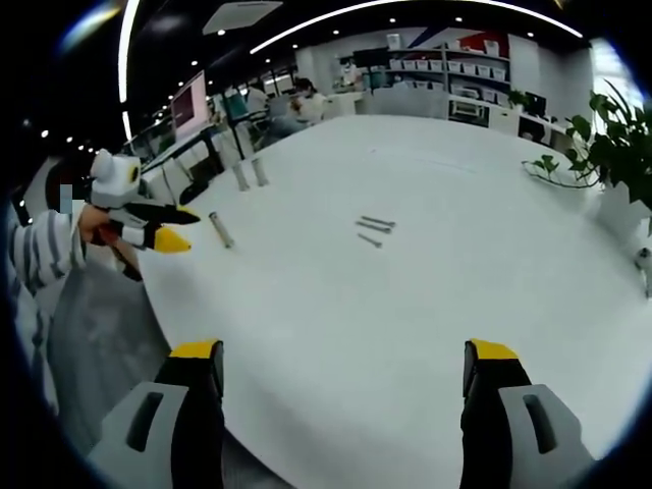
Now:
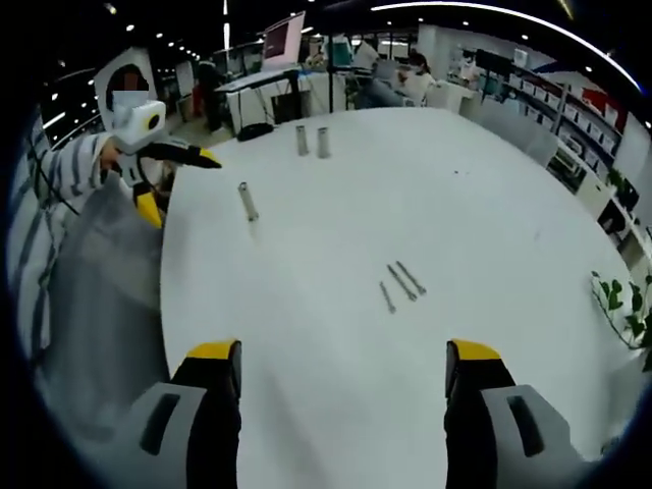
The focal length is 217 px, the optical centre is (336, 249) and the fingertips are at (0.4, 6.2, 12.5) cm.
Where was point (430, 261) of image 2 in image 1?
[386, 207]
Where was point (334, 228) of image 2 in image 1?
[300, 220]
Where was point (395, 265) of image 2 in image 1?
[362, 219]
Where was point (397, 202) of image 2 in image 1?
[339, 185]
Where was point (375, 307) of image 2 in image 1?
[363, 250]
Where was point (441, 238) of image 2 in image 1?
[386, 191]
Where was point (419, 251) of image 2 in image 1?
[375, 204]
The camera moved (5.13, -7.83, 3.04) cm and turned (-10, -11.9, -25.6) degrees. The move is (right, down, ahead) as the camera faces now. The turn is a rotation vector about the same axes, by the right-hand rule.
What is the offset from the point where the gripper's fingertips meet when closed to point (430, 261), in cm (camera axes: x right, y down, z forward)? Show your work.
In image 1: (386, 207)
Lens distortion: small
With the camera's turn undone = (386, 207) rotated by (10, 11.9, 25.6) degrees = (463, 202)
Disparity in y = 202 - 261 = -59 px
Pixels from centre = 202 - 249 = -47 px
Depth = (focal length * move down - pixels from centre * move ahead) / disparity = (217 * (-7.83) - (-47) * 3.04) / (-59) = (-1699.11 - (-142.88)) / (-59) = -1556.23 / (-59) = 26.4 cm
Right of the camera ≈ 12.3 cm
Down from the camera ≈ 1.6 cm
From the fingertips = (right, down, depth) - fingertips = (12.3, 1.6, 26.4) - (0.4, 6.2, 12.5) = (11.9, -4.6, 13.9) cm
Between the fingers? no
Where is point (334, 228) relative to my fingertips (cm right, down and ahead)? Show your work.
In image 1: (300, 220)
Lens distortion: small
With the camera's turn undone = (300, 220) rotated by (10, 11.9, 25.6) degrees = (369, 178)
Disparity in y = 178 - 228 = -50 px
Pixels from centre = 178 - 249 = -71 px
Depth = (focal length * move down - pixels from centre * move ahead) / disparity = (217 * (-7.83) - (-71) * 3.04) / (-50) = (-1699.11 - (-215.84)) / (-50) = -1483.27 / (-50) = 29.7 cm
Right of the camera = (x - centre x) * depth / focal length = (334 - 336) * 29.7 / 217 = -0.3 cm
Down from the camera = (y - centre y) * depth / focal length = (228 - 249) * 29.7 / 217 = -2.9 cm
From the fingertips = (right, down, depth) - fingertips = (-0.3, -2.9, 29.7) - (0.4, 6.2, 12.5) = (-0.7, -9.1, 17.2) cm
Between the fingers? no
